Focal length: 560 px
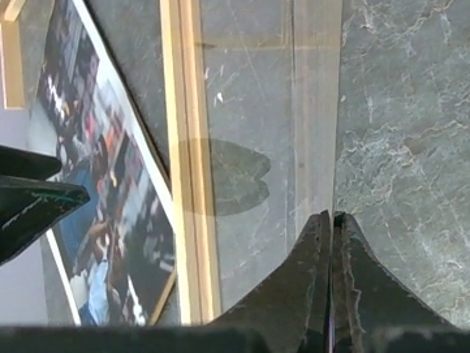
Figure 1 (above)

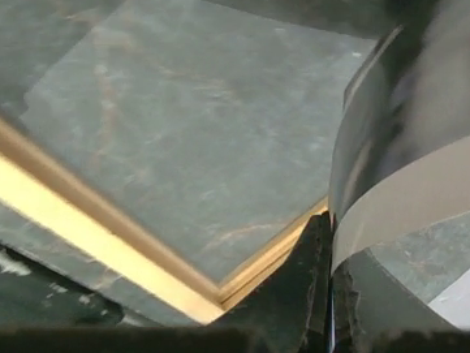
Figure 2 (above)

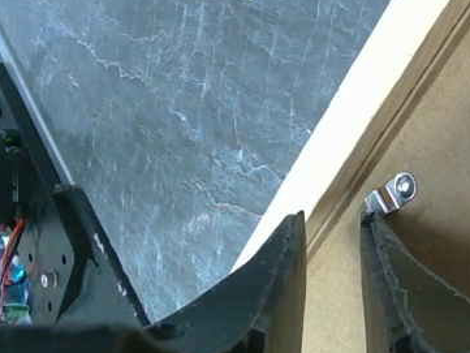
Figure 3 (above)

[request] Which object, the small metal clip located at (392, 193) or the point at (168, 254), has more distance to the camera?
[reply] point at (168, 254)
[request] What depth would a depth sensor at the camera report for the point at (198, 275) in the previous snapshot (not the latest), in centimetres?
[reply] 36.0
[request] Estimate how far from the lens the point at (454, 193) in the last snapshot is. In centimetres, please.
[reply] 12.9
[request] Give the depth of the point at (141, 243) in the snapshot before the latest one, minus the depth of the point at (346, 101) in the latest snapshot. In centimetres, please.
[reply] 16.5
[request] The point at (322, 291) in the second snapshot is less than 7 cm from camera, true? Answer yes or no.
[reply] No.
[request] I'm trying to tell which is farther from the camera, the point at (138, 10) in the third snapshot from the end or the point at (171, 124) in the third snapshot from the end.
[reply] point at (138, 10) in the third snapshot from the end
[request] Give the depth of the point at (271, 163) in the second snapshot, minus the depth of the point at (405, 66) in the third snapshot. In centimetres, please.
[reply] 20.4
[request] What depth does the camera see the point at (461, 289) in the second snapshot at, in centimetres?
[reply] 61.5
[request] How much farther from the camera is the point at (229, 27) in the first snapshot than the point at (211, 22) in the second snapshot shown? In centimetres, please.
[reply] 11.2
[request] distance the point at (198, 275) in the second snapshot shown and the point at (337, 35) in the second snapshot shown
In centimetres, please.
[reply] 17.0
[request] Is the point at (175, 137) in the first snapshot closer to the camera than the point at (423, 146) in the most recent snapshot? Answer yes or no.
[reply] No.
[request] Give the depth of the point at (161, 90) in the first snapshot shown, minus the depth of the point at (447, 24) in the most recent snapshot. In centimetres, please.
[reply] 33.8
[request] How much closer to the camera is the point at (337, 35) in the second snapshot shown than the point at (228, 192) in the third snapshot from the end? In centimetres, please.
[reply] 9.0
